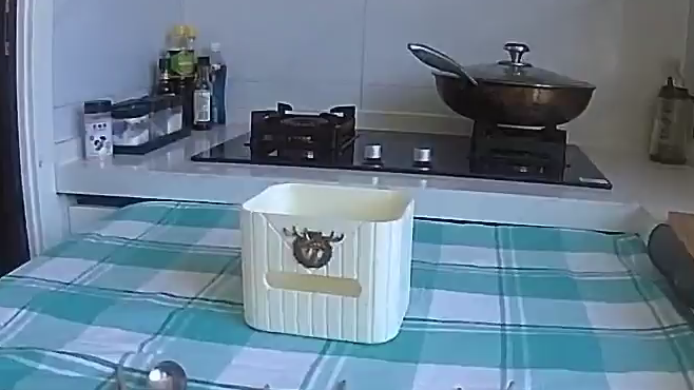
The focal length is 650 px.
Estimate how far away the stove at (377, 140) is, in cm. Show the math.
Actual size ~ 69.7 cm
Endpoints: (249, 132), (586, 155)
Size in the image = sqrt((586 - 249)**2 + (155 - 132)**2) = 338 px
Depth = focal length * actual size / size in the image = 650 * 69.7 / 338 = 134.0 cm
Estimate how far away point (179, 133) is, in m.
1.314
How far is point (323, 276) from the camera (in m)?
0.601
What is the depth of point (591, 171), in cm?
118.9
